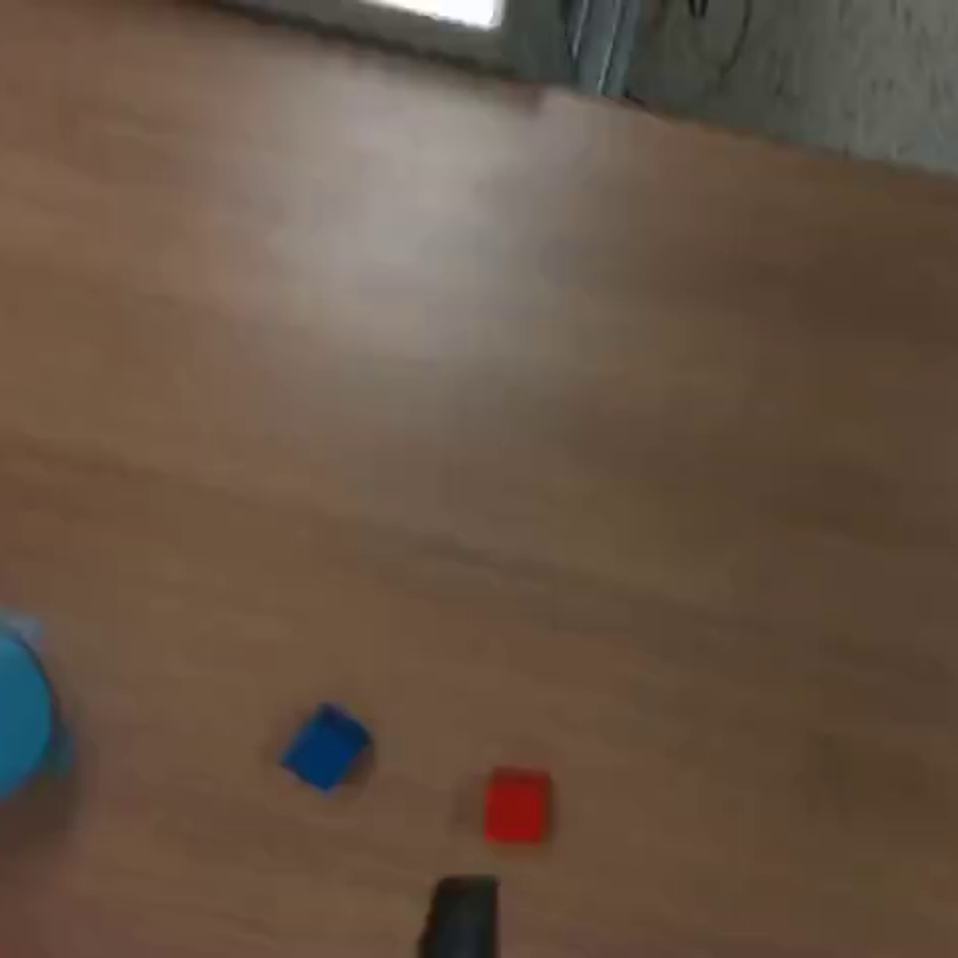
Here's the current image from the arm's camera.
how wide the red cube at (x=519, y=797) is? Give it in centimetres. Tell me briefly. About 2.8 cm.
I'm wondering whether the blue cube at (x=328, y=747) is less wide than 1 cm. nope
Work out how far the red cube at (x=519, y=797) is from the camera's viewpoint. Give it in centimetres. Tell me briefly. Depth: 53.1 cm.
